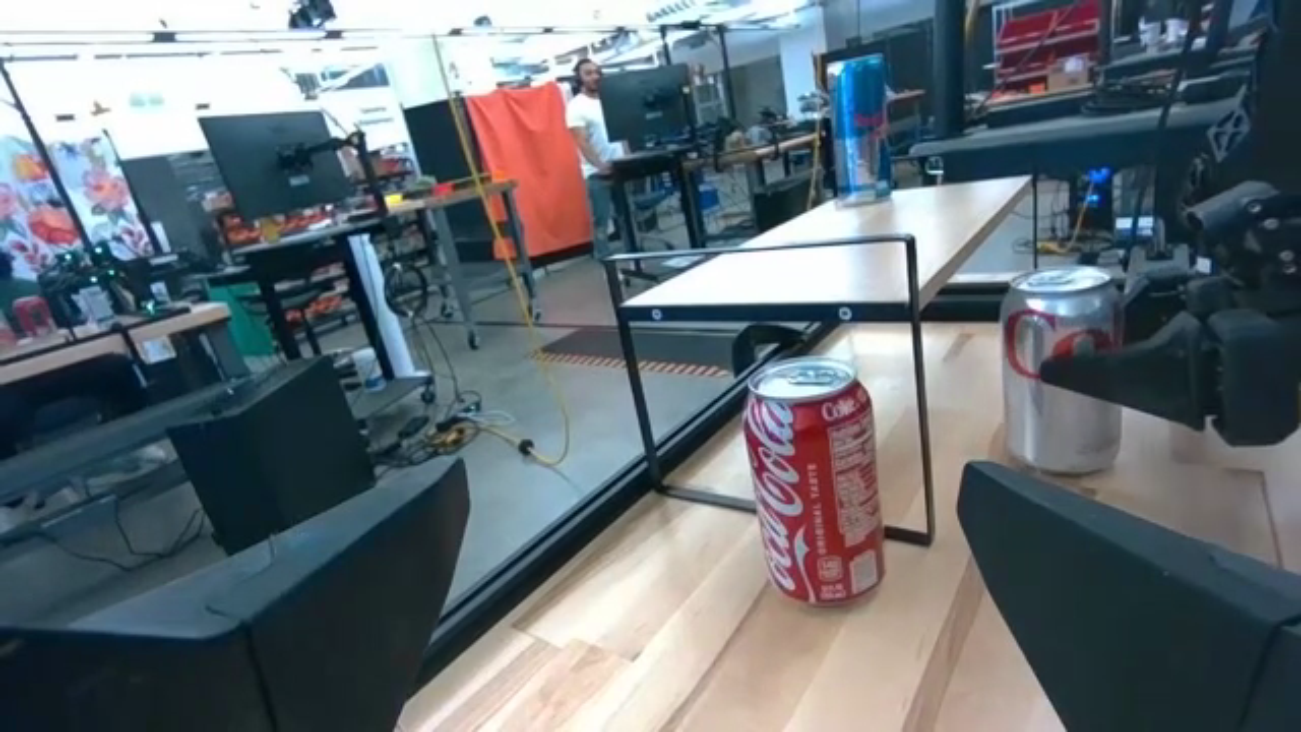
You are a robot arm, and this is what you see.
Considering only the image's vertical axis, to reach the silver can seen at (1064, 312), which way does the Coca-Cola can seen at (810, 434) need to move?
up
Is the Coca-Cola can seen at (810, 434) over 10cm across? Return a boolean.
false
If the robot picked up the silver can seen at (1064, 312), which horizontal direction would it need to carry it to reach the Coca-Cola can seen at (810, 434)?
left
